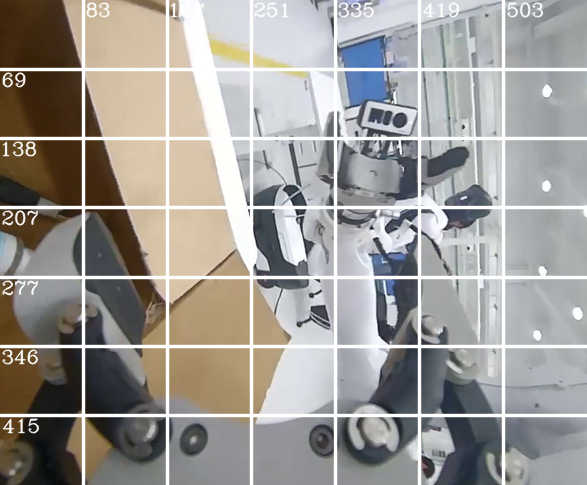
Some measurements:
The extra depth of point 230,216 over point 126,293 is 1.8 ft.
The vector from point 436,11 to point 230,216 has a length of 18.2 ft.
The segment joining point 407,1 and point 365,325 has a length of 19.1 ft.
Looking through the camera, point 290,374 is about 8.8 ft away.
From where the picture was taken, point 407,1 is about 14.9 ft away.
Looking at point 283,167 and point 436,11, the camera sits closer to point 283,167.
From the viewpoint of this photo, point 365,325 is 1.6 ft away.
